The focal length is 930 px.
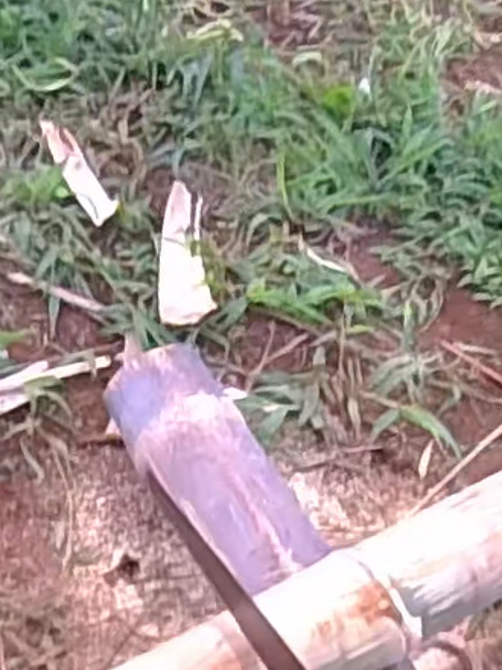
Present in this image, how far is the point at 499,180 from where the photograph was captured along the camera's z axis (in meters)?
1.305

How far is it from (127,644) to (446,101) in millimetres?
982

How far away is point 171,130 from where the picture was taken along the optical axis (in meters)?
1.302

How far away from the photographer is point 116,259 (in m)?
1.116

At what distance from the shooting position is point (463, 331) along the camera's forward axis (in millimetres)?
1150

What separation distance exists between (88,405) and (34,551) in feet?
0.585

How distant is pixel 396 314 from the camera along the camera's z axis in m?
1.136

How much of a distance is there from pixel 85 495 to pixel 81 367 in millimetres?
159

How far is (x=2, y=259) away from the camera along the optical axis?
109.2 cm

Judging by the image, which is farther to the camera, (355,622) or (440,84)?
(440,84)

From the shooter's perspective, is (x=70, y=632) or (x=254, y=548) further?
(x=70, y=632)

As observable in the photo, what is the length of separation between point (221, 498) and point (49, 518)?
0.231 meters

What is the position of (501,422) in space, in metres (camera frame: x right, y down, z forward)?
(0.274, 0.097, 1.035)

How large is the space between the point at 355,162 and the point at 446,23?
0.485 m

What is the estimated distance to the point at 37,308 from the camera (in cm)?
105.5

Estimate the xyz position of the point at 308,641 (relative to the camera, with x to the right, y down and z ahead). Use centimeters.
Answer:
(3.7, 19.6, 58.8)

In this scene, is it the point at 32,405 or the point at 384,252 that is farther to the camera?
the point at 384,252

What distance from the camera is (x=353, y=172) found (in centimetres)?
127.8

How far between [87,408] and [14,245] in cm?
26.0

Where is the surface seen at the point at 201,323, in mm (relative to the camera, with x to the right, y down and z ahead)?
(-57, -12, 1063)

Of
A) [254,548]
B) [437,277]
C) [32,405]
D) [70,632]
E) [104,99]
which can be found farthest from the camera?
[104,99]

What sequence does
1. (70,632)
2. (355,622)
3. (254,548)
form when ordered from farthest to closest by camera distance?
(70,632) > (254,548) > (355,622)

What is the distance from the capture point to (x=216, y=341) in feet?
3.510
